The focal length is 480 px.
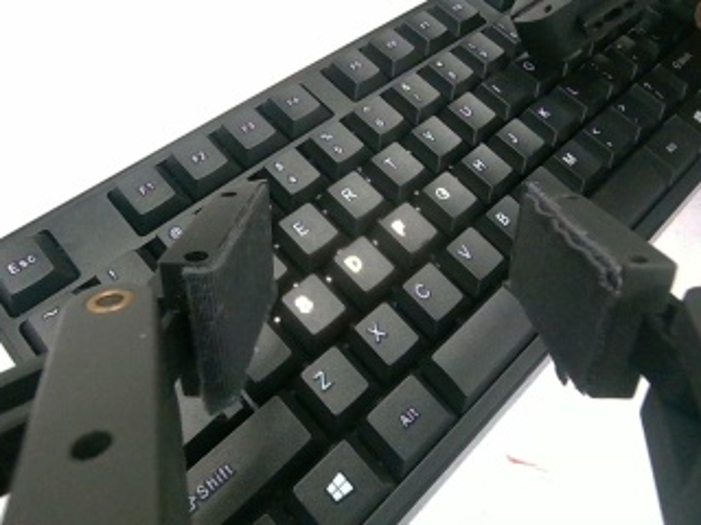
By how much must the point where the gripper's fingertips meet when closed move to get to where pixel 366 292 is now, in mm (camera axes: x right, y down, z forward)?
(-3, 13, 25)

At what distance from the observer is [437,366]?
126mm

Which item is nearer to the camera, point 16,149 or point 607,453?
point 607,453

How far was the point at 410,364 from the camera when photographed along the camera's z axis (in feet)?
0.425

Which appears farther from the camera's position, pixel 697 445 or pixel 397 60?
pixel 397 60

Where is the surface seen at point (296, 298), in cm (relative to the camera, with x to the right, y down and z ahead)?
(-1.5, 1.0, 13.0)

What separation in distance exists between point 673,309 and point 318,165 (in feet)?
0.359

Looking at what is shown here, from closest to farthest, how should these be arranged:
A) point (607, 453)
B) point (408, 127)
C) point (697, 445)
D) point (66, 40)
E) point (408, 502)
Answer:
point (697, 445) → point (408, 502) → point (607, 453) → point (408, 127) → point (66, 40)

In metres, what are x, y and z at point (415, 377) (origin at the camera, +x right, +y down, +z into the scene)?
(0.017, 0.030, 0.124)

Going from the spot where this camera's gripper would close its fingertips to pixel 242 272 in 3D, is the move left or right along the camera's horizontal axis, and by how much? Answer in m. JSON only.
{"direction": "left", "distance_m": 0.027}

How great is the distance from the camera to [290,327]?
0.423 feet

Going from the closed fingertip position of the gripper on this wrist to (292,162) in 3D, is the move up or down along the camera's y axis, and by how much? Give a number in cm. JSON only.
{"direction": "up", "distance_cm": 2.7}

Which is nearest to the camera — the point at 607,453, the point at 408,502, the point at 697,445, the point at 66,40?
the point at 697,445

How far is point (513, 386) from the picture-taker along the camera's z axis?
13.2 cm

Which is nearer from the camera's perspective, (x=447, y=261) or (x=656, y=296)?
(x=656, y=296)

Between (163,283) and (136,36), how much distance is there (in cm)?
16.7

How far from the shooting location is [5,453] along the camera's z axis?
0.212 feet

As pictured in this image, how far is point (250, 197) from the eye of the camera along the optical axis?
0.327 feet

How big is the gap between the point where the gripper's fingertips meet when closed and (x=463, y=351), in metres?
0.043

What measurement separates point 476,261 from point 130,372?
10.4 centimetres

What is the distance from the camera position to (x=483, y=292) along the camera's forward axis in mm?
141

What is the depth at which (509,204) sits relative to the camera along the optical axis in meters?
0.152

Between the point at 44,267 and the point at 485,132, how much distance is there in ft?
0.468

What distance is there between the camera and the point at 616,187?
0.525ft

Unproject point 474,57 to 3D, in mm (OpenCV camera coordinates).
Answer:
(47, -78, 180)

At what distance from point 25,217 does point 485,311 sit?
0.148m

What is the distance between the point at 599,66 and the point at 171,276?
184mm
